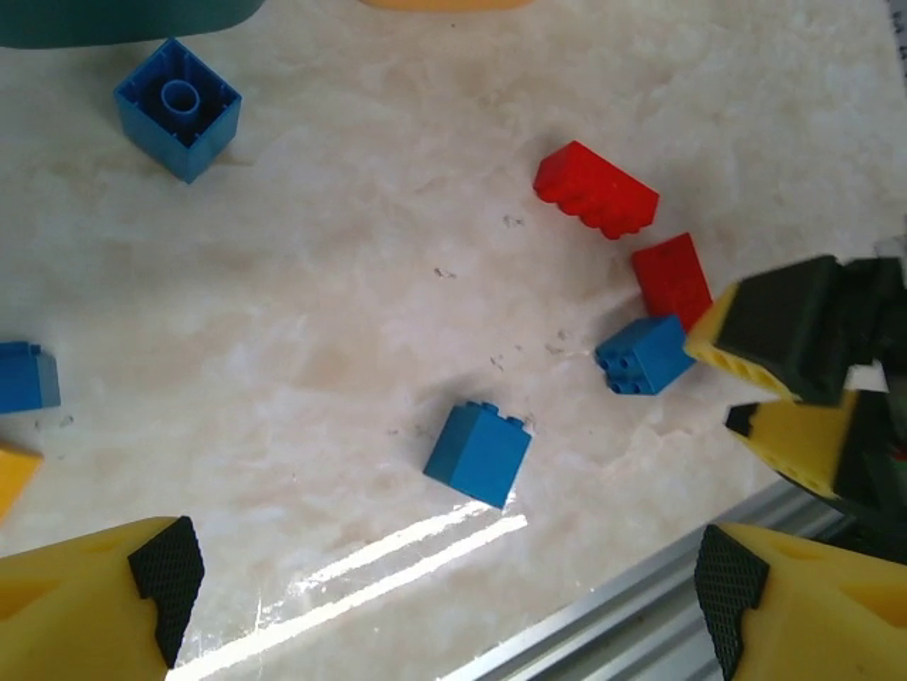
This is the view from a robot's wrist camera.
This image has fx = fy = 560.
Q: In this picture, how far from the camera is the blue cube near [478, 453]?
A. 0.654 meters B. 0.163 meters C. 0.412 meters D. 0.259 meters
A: D. 0.259 meters
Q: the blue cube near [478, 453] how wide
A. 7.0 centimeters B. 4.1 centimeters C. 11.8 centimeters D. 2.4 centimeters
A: B. 4.1 centimeters
